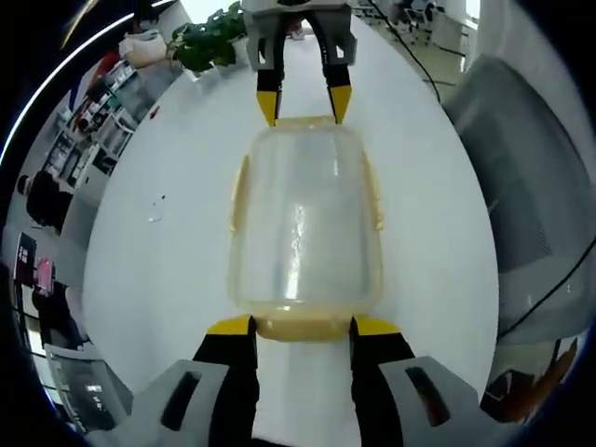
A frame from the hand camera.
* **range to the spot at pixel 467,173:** 22.0 cm.
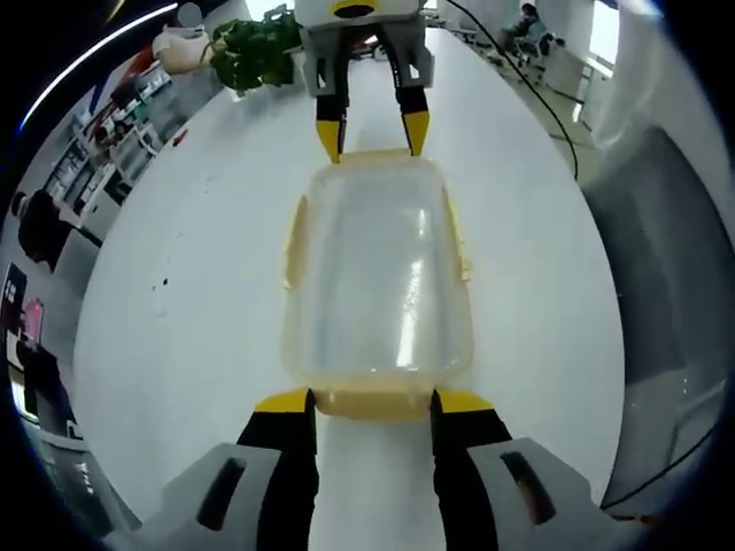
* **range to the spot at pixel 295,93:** 46.9 cm.
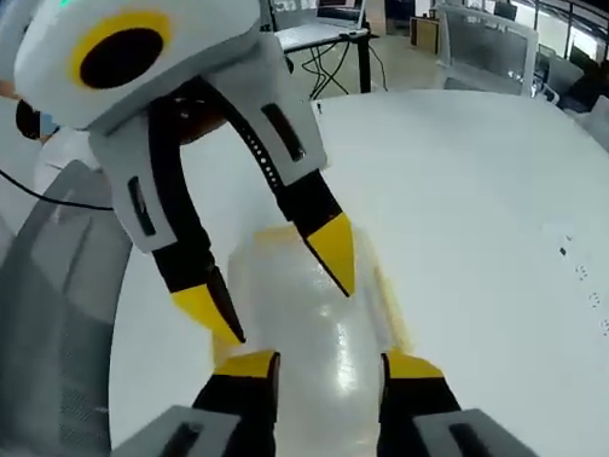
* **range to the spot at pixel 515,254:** 21.6 cm.
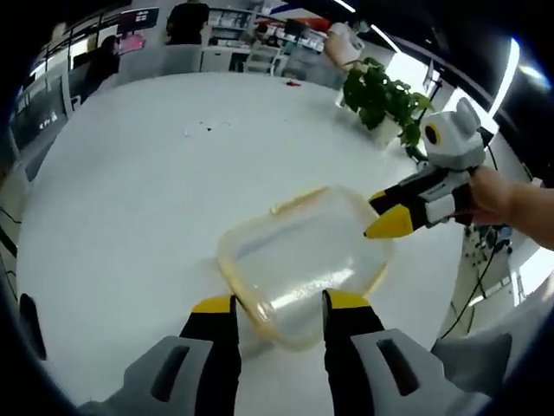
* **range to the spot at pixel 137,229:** 17.6 cm.
